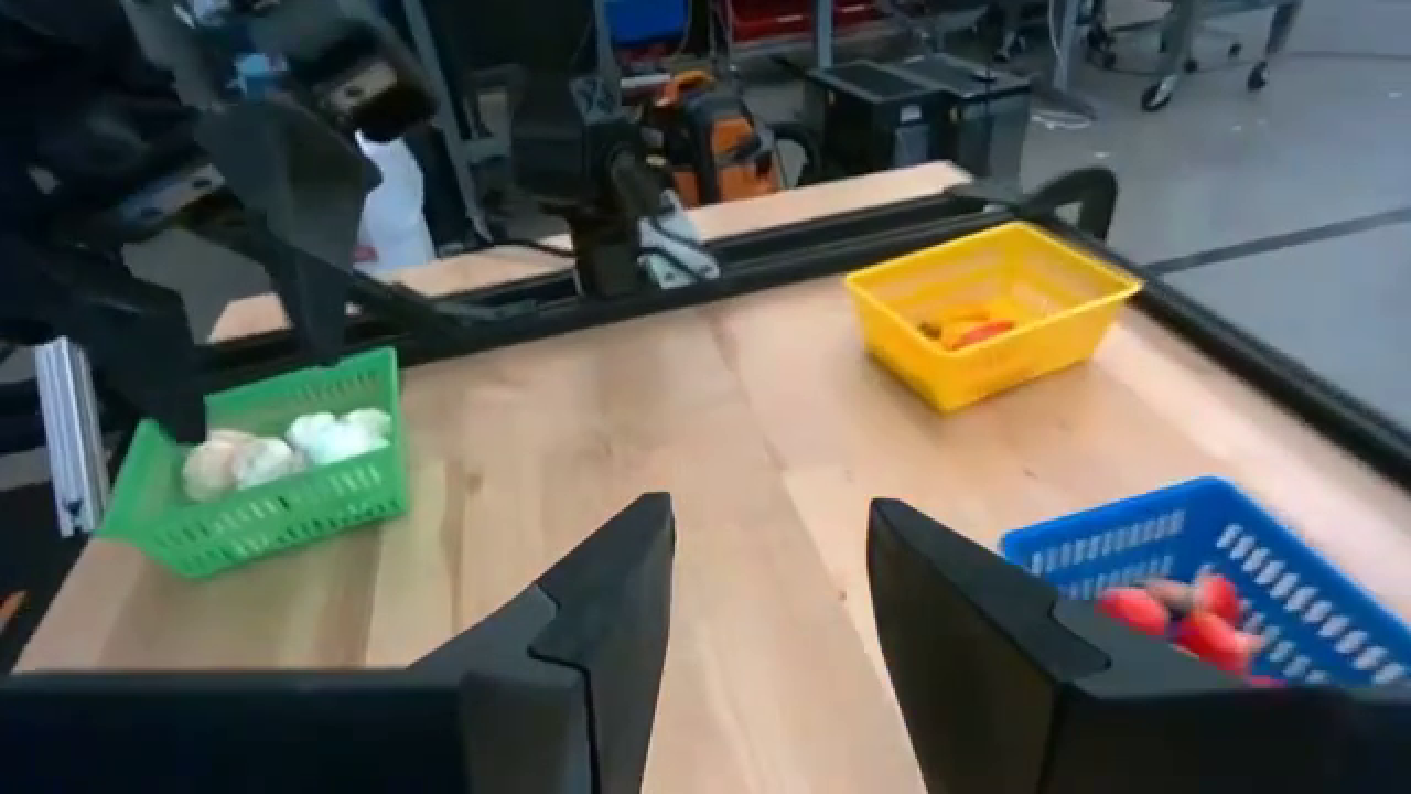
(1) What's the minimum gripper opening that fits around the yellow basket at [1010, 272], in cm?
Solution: About 16.2 centimeters.
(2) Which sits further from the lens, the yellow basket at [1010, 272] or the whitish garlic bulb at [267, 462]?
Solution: The yellow basket.
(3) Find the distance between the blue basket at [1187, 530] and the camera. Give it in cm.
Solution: About 32.0 centimeters.
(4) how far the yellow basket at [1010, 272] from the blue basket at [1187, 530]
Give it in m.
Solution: About 0.259 meters.
